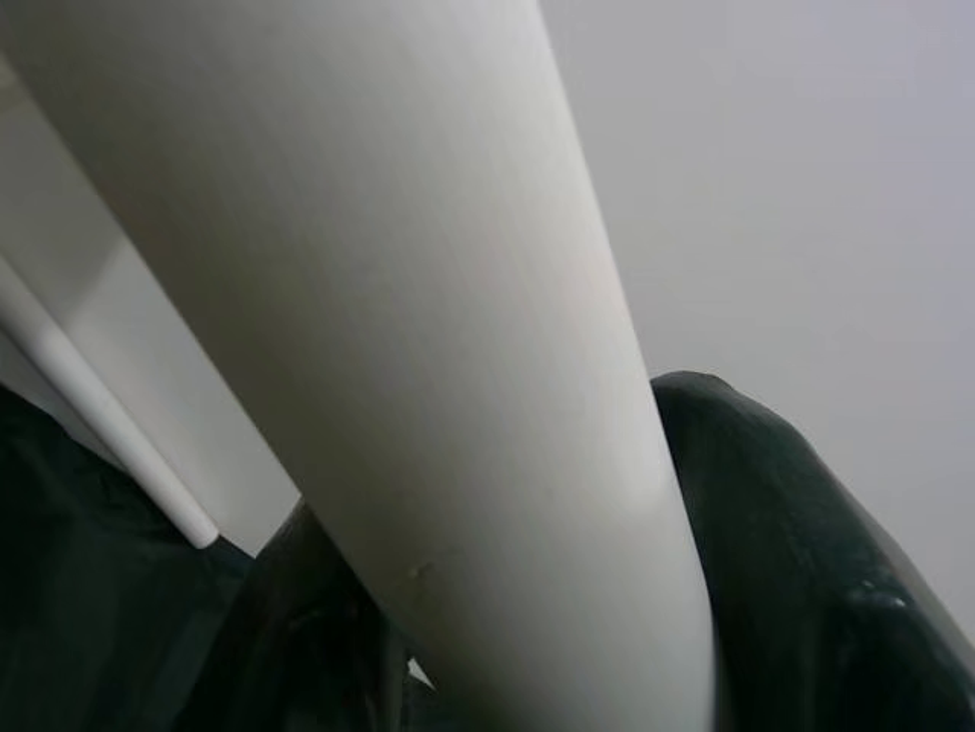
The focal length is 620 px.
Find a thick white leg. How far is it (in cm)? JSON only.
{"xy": [398, 275], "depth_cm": 5.7}
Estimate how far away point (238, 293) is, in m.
0.057
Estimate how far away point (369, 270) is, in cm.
5.7
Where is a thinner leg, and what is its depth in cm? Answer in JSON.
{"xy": [90, 404], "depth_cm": 57.3}
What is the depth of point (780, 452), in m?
0.065
